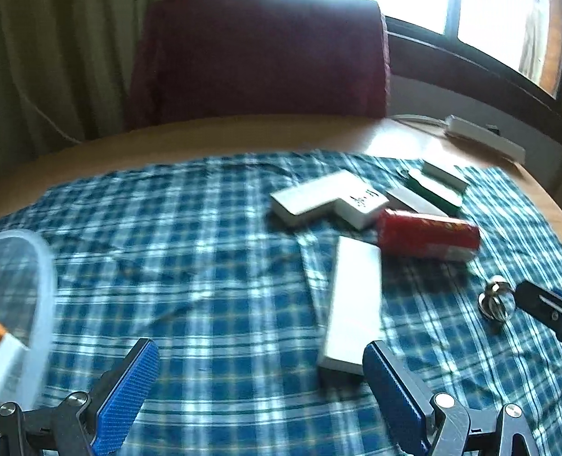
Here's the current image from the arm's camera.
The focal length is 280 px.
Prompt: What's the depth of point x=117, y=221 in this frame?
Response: 22.2 centimetres

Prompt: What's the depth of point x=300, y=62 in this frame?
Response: 41.9 centimetres

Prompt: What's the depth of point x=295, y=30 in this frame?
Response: 39.0 centimetres

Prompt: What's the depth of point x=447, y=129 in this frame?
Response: 43.9 centimetres

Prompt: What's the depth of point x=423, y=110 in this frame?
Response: 65.1 centimetres

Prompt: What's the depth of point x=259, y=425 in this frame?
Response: 11.0 centimetres

